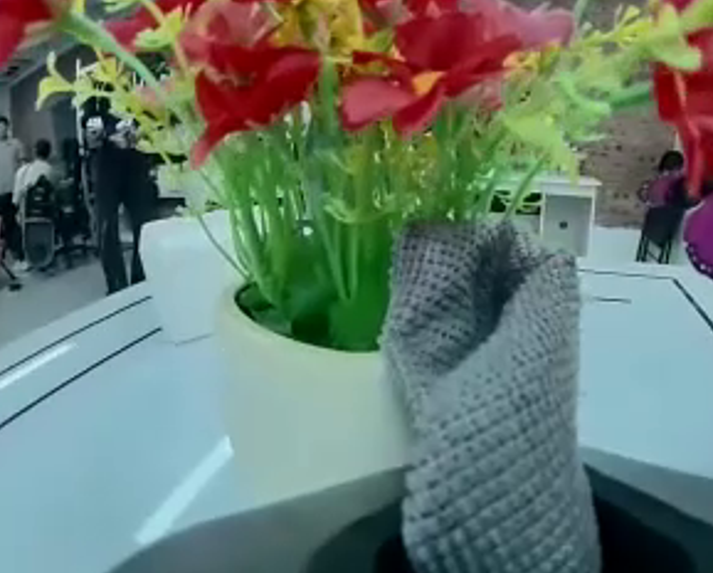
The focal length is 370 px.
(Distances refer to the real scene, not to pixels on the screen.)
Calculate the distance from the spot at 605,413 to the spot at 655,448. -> 3.4 centimeters
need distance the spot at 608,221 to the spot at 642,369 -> 277.7 centimeters
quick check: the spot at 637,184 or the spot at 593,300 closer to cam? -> The spot at 593,300
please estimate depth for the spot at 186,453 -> 19.0 centimeters
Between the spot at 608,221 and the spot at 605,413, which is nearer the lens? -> The spot at 605,413
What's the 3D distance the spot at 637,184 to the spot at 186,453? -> 297.7 centimeters
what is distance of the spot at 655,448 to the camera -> 13.2 centimeters
